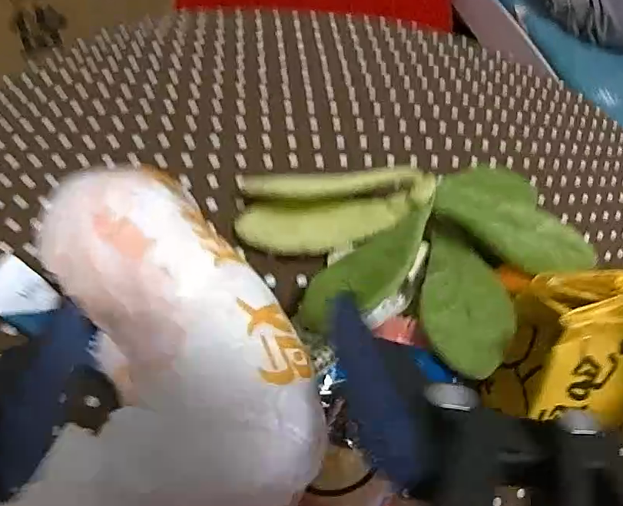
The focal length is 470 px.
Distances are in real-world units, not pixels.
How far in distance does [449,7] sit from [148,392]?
1324 mm

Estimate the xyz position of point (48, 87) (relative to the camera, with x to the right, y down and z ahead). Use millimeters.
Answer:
(-138, -87, 211)

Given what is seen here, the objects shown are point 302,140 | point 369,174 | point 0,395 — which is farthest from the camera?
point 302,140

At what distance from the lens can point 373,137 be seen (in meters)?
0.230

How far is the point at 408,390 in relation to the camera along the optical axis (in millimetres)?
90

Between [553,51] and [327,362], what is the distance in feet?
3.300

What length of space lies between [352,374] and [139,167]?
0.473 ft

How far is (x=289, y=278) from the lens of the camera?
18.3 centimetres

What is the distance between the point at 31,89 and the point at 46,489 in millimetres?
201

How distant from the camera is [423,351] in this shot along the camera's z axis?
0.162 m

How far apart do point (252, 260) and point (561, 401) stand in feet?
0.412

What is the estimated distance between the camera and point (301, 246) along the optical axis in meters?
0.179

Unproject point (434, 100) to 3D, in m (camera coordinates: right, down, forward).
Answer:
(0.073, -0.084, 0.255)

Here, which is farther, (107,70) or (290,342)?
(107,70)

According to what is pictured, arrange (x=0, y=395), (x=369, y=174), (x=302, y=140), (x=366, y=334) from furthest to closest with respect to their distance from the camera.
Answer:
(x=302, y=140), (x=369, y=174), (x=366, y=334), (x=0, y=395)

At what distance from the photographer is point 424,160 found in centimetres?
22.8

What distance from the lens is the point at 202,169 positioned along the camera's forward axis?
7.95 inches

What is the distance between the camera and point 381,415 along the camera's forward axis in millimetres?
87

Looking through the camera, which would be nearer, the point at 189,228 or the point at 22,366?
the point at 22,366

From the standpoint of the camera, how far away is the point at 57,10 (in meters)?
0.599

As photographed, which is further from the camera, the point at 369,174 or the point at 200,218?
the point at 369,174

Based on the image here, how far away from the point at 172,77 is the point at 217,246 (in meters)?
0.142

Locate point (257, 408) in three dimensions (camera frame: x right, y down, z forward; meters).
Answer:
(-0.011, 0.037, 0.108)
